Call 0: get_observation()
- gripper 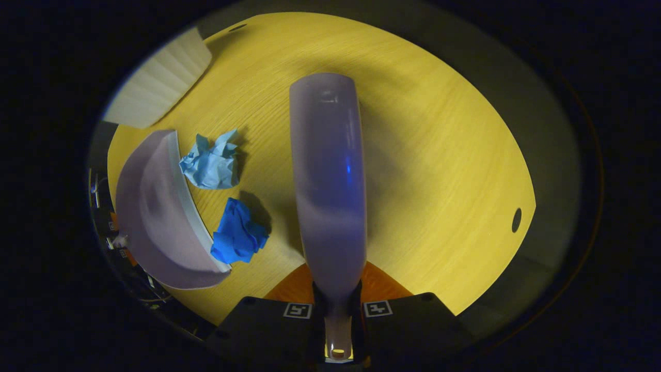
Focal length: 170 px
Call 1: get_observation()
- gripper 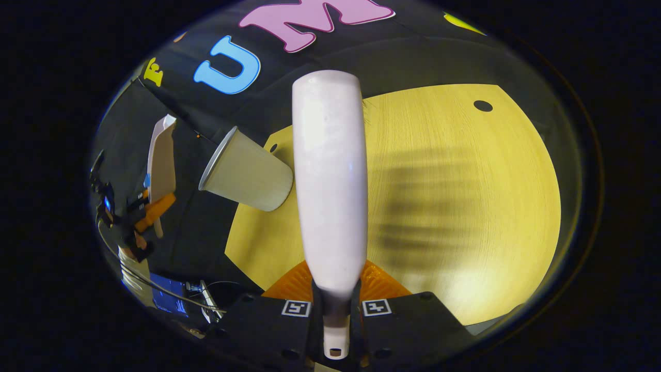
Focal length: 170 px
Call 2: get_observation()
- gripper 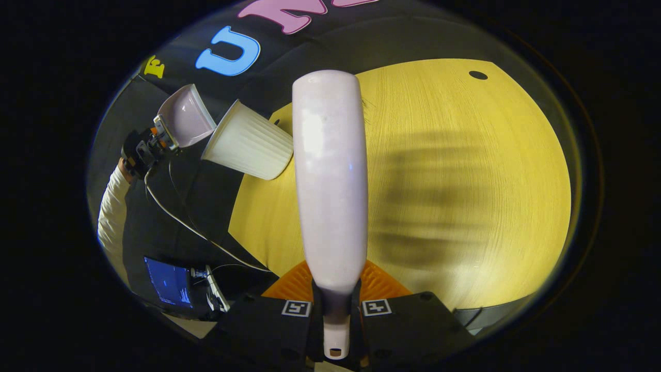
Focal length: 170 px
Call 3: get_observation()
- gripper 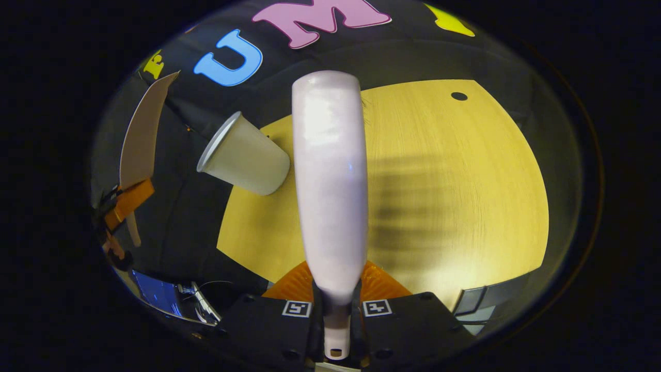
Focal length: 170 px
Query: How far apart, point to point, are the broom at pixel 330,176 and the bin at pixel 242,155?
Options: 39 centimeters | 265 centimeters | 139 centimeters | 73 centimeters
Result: 39 centimeters
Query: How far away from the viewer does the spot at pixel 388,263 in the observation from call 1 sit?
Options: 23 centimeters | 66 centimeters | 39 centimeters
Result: 23 centimeters
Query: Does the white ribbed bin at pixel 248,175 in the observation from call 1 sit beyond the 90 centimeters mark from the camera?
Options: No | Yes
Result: No
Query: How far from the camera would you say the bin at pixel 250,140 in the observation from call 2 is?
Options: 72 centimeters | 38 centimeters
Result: 38 centimeters
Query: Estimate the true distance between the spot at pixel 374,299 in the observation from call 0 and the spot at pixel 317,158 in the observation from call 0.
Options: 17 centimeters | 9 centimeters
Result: 9 centimeters
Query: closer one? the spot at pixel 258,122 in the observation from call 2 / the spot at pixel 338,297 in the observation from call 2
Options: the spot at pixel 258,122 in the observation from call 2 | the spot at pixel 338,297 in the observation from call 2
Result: the spot at pixel 338,297 in the observation from call 2
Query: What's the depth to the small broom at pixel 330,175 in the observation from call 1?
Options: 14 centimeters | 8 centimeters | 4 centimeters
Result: 8 centimeters
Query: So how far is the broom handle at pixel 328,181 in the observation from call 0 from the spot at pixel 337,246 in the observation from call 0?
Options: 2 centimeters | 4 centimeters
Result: 4 centimeters
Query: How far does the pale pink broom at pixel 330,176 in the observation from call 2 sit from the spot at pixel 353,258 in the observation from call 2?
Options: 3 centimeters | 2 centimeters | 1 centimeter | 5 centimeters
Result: 5 centimeters
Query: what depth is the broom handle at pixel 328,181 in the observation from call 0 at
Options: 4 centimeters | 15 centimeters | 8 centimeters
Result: 8 centimeters
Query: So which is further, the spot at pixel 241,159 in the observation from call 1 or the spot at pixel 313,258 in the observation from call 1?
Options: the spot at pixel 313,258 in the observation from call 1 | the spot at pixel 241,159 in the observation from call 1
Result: the spot at pixel 241,159 in the observation from call 1
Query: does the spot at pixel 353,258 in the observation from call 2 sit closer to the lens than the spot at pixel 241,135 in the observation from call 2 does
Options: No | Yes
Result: Yes
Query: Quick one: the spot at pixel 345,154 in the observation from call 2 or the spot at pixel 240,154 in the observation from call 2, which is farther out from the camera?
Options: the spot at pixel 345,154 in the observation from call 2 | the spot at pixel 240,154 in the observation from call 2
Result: the spot at pixel 240,154 in the observation from call 2
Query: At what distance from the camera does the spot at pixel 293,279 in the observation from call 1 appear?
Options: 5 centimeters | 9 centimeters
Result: 9 centimeters
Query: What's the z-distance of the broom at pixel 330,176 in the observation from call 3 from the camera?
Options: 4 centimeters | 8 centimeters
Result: 8 centimeters
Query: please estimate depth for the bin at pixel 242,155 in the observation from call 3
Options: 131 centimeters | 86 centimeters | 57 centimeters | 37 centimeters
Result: 37 centimeters
